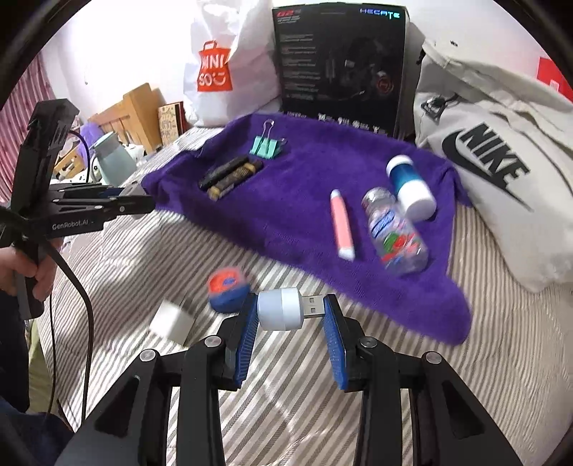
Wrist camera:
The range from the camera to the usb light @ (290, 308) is 10.1 centimeters.
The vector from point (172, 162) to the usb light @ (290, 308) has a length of 26.9 centimeters.
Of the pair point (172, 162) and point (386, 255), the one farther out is point (172, 162).
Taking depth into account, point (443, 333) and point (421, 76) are 31.1 centimeters apart.
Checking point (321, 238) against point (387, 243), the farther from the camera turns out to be point (321, 238).
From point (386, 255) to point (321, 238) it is 6.2 centimeters.
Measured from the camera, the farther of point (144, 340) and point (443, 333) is point (144, 340).
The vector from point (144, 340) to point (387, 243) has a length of 23.2 centimeters.
